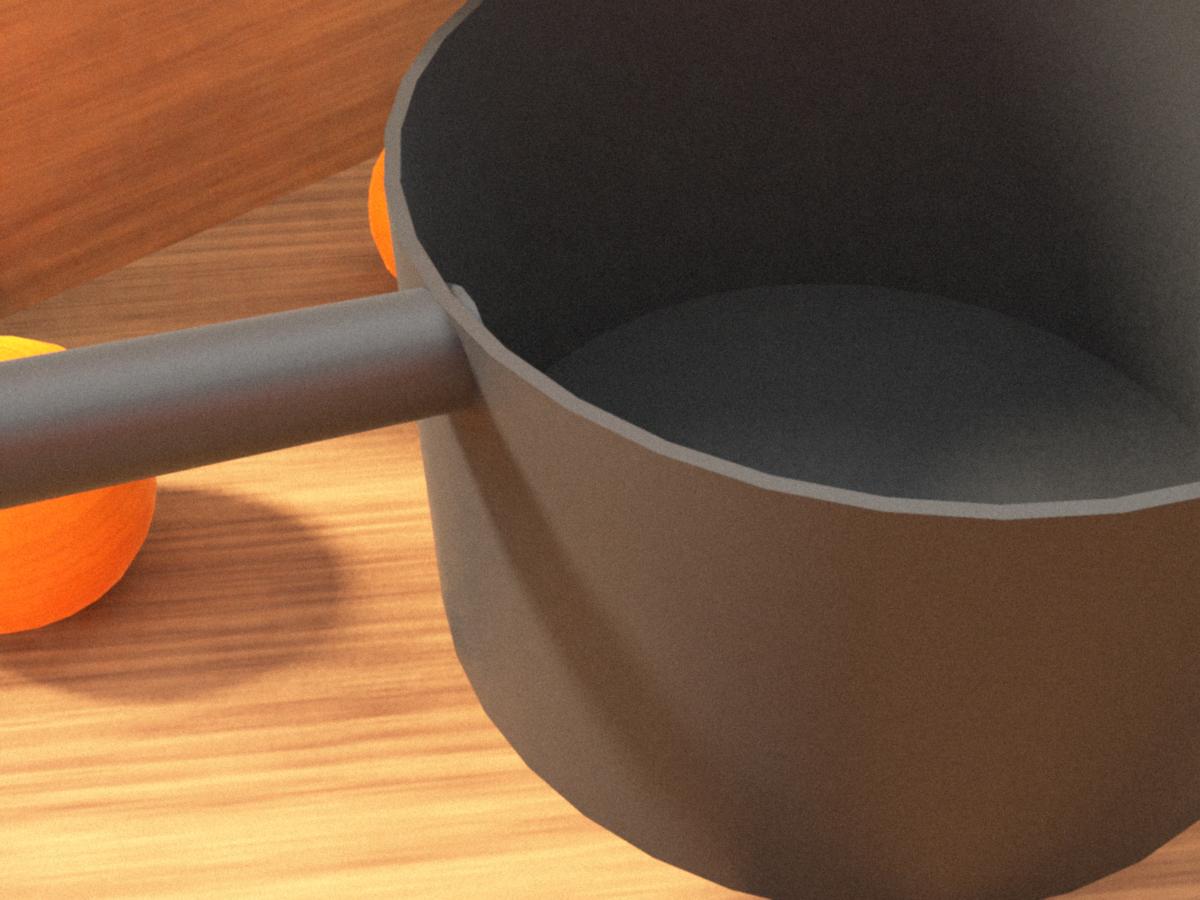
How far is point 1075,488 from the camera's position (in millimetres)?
407

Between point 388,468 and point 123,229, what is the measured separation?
115mm

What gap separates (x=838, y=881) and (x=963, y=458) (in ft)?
0.42

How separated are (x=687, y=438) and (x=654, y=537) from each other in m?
0.15

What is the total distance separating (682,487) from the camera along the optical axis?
0.851 ft

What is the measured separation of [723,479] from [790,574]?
0.068ft

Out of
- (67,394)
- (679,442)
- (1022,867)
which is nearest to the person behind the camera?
(67,394)

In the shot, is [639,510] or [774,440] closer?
[639,510]

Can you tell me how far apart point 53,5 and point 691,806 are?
0.25 m

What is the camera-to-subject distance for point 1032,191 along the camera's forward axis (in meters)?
0.43

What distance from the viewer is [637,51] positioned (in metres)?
0.40

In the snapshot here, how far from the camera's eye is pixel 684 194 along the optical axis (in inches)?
17.06

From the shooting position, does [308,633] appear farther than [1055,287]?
No

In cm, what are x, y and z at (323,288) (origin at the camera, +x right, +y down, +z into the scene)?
(-7.6, -4.4, 46.8)

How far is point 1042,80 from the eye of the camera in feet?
1.33

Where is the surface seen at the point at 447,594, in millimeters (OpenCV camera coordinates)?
(-33, 31, 363)

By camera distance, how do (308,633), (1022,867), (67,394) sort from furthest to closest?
(308,633) > (1022,867) > (67,394)

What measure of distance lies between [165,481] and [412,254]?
5.87 inches

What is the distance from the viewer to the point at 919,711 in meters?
0.28

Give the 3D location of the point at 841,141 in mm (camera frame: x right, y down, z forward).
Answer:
(61, -79, 432)

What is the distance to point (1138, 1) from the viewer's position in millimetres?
382

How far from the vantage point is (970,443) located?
41.8cm
